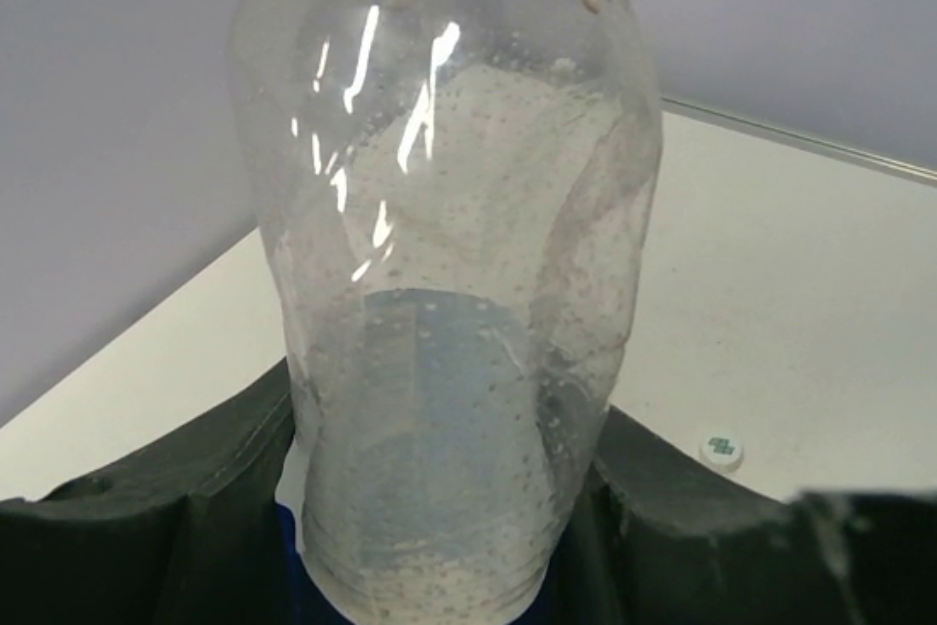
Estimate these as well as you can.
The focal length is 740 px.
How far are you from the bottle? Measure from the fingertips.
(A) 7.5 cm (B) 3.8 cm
A
